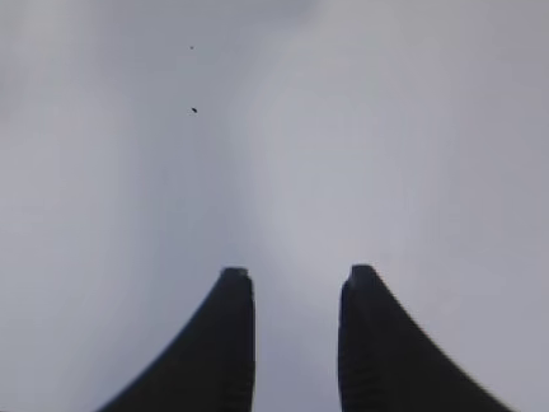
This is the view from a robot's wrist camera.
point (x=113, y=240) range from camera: 28.9 centimetres
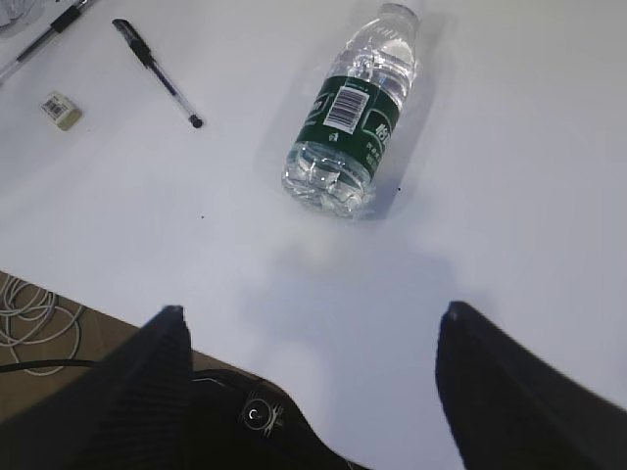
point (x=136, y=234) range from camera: 38.4 centimetres
